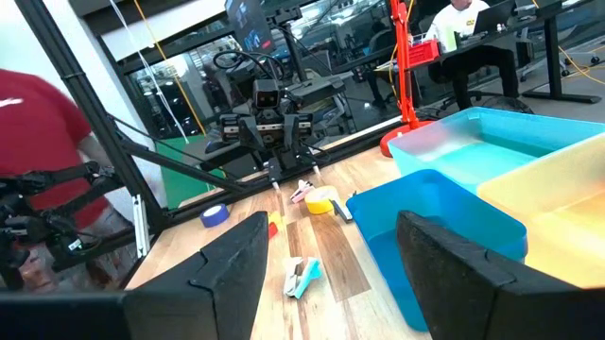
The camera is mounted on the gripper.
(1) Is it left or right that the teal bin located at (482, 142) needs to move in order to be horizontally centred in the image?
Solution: left
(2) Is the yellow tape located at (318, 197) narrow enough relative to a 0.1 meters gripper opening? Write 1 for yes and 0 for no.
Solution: 1
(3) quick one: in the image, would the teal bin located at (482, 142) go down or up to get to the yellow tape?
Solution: down
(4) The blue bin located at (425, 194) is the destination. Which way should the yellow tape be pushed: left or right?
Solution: right
